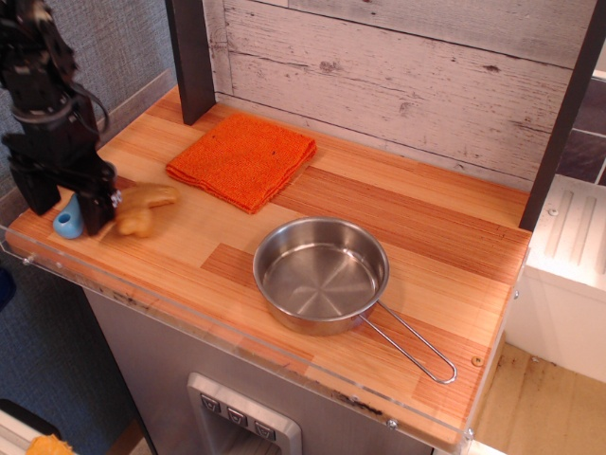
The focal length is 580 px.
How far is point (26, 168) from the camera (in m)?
0.456
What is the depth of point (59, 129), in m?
0.416
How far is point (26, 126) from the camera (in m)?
0.415
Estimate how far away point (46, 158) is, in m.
0.430
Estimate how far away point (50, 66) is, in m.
0.393
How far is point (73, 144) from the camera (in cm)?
43.5
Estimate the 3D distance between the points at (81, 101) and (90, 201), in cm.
7.4
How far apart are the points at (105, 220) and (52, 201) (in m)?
0.058
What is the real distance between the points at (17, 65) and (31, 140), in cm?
6.2
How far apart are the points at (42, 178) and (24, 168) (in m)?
0.015
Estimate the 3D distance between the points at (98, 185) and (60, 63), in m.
0.092
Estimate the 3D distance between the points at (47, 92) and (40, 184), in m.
0.109
